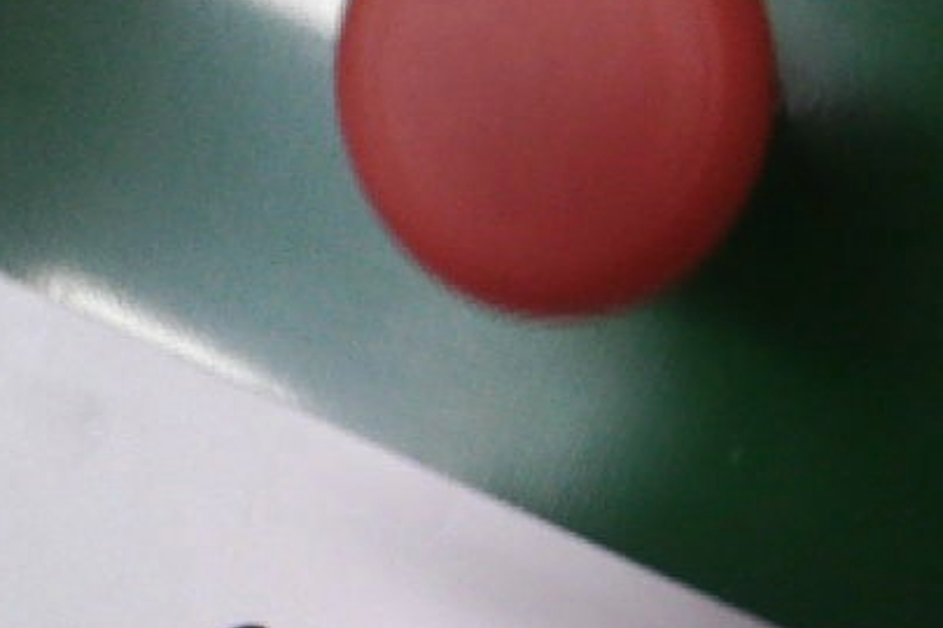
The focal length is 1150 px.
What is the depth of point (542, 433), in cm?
17.9
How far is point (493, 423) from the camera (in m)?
0.180
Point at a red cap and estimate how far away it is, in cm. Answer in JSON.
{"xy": [556, 43], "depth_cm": 8.6}
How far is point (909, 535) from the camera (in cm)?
17.6
